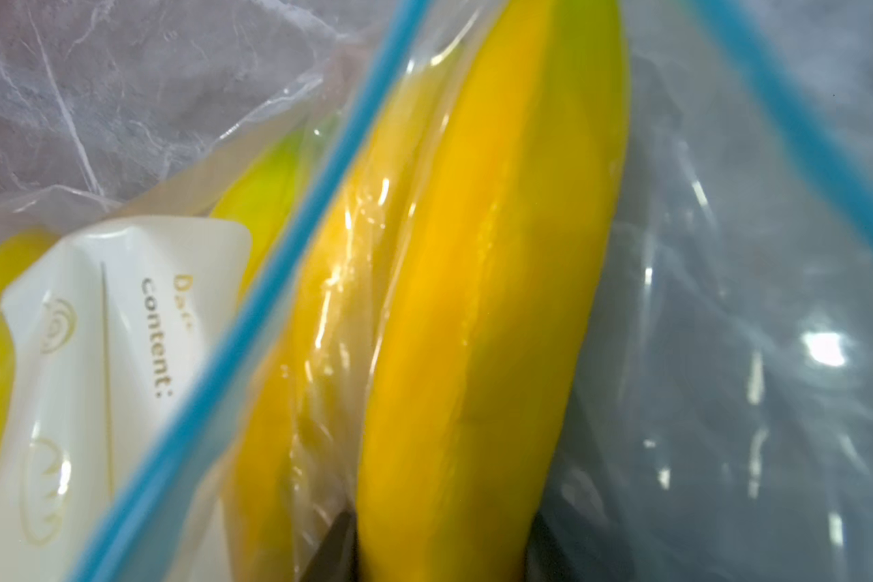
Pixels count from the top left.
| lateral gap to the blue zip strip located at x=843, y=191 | 3 in right |
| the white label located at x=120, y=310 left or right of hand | left |
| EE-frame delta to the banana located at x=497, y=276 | 0 in right, 2 in up, 0 in forward |
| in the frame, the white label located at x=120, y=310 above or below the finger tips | above |
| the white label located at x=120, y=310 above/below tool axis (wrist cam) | 1 in up |
